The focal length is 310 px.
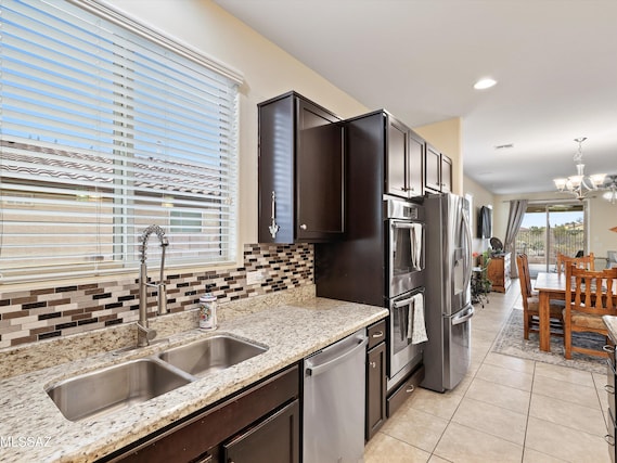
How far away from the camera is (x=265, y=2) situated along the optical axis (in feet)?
5.86

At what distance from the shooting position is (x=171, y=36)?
1.57 metres

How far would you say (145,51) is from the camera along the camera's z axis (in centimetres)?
152

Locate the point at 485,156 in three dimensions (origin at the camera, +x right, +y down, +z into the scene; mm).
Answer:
(2958, -1254, 5168)

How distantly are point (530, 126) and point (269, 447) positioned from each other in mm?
4356

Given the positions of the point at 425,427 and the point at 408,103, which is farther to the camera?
the point at 408,103

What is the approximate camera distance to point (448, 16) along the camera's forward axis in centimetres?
187

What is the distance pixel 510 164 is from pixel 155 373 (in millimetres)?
6485

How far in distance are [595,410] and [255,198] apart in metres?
3.02

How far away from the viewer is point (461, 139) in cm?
350

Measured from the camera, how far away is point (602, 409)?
239 centimetres

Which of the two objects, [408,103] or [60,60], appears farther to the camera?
[408,103]

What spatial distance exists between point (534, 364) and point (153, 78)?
4135 mm

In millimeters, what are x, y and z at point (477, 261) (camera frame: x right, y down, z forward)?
(4009, 721, 7314)

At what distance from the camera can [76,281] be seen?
1252 mm

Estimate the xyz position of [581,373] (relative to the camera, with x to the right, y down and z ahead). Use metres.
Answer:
(2.64, 1.37, 2.99)

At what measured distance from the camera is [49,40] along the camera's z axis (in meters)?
1.21

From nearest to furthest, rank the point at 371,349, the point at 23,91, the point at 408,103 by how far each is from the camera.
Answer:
the point at 23,91 < the point at 371,349 < the point at 408,103

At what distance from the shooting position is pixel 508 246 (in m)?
9.27

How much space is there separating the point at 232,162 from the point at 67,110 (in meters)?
0.84

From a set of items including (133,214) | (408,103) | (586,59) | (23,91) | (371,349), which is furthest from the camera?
(408,103)

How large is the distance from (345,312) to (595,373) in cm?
285

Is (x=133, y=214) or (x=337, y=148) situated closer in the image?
(x=133, y=214)
